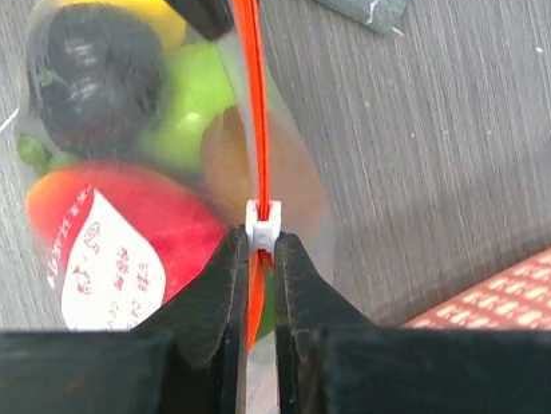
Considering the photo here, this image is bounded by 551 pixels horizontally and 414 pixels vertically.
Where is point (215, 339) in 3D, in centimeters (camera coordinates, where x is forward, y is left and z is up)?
(7.5, 0.8, -1.9)

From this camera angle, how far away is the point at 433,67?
15.42 inches

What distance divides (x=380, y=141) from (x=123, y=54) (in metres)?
0.218

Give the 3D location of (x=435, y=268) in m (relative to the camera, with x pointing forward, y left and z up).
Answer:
(0.408, -0.123, -0.047)

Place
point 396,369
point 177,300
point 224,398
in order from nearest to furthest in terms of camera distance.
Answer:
1. point 396,369
2. point 224,398
3. point 177,300

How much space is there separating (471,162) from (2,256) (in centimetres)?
34.7

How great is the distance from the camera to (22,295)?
0.360m

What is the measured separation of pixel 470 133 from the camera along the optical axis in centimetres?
40.2

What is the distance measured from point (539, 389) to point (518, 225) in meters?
0.422

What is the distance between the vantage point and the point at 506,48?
40.0cm

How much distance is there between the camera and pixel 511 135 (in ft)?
1.338

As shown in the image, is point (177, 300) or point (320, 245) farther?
point (320, 245)

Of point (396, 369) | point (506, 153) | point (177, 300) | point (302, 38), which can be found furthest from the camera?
point (506, 153)

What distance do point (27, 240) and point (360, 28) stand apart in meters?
0.278

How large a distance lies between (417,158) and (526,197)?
97mm

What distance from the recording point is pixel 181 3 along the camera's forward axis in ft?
0.425

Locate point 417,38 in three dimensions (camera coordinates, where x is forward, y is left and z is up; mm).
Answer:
(387, -107, 126)

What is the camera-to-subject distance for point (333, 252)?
392mm

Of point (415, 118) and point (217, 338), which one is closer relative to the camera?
point (217, 338)

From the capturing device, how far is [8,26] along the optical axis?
13.39 inches

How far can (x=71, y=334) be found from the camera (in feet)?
0.111
